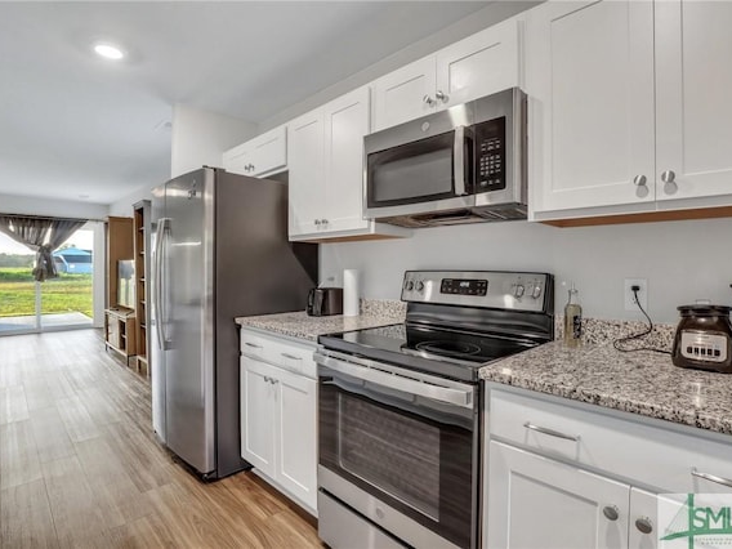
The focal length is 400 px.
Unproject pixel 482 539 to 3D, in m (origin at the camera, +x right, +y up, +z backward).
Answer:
(0.37, -0.83, -1.24)

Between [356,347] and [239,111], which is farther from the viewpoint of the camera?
[239,111]

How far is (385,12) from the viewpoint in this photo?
2006 mm

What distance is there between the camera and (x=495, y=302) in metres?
1.80

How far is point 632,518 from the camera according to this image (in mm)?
935

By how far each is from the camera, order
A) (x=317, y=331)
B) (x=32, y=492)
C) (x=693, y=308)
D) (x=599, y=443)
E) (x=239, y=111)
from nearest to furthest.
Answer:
(x=599, y=443)
(x=693, y=308)
(x=317, y=331)
(x=32, y=492)
(x=239, y=111)

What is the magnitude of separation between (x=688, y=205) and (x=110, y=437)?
11.9 ft

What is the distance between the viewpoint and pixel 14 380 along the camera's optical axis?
4.43 meters

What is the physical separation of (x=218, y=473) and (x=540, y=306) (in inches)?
79.4

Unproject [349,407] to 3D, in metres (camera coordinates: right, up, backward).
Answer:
(-0.06, -0.55, -1.64)

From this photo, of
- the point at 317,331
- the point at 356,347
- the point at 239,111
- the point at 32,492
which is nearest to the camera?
the point at 356,347

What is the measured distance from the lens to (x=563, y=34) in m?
1.35

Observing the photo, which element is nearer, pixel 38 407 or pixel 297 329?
pixel 297 329

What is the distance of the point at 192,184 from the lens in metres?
2.37

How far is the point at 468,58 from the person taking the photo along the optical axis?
5.32 feet

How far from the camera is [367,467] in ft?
5.18

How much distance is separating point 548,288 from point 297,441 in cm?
137

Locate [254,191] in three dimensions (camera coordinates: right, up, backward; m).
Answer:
(-0.68, 0.51, -2.48)

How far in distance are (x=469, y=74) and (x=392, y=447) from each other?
151 centimetres

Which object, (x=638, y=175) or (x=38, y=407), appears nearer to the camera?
(x=638, y=175)

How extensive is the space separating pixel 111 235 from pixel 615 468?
678 cm

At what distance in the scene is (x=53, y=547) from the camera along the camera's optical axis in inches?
71.1

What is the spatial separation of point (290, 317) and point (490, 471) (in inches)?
58.1
